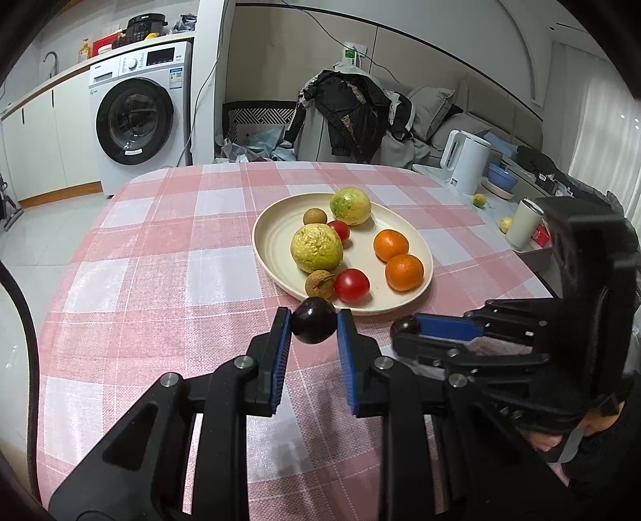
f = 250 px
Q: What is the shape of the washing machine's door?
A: The washing machine's door is round.
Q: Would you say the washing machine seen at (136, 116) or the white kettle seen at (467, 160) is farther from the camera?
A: the washing machine
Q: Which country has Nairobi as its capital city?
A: Kenya
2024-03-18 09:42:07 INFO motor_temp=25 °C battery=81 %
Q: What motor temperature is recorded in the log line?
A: 25 °C
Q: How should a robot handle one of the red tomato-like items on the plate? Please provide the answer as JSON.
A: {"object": "red tomato-like item", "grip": "gentle, from both sides", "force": "low", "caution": "avoid squeezing, as the skin may split"}
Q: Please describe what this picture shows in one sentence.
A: A black gripper holds a dark, glossy round item above a checked tablecloth, near a plate of assorted fruit, with a washing machine and a cluttered sofa in the background.
